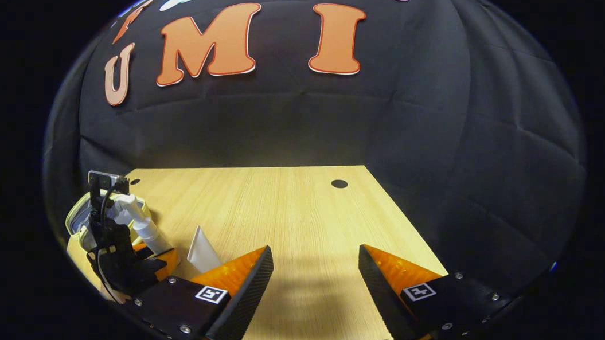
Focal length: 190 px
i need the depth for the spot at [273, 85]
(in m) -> 0.490 m
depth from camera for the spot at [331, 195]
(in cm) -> 51.5 cm
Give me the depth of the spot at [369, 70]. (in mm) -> 481 mm
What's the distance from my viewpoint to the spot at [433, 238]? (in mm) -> 568 mm
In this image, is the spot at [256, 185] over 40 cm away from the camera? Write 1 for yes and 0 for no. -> 1
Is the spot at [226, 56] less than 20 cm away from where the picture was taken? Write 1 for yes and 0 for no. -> 0
